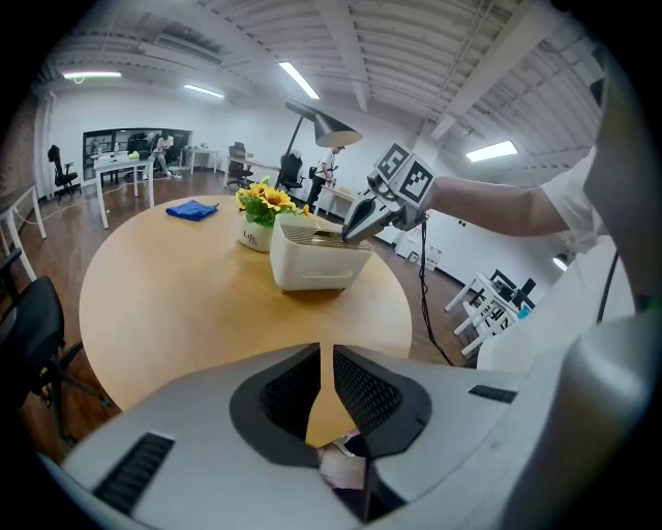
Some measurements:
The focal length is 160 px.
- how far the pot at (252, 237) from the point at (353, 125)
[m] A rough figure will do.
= 3.68
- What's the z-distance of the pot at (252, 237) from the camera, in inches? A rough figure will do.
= 14
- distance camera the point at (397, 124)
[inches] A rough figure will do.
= 96
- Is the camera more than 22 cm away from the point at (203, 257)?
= yes
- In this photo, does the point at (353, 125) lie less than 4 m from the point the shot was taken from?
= yes
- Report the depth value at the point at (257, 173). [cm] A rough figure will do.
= 322
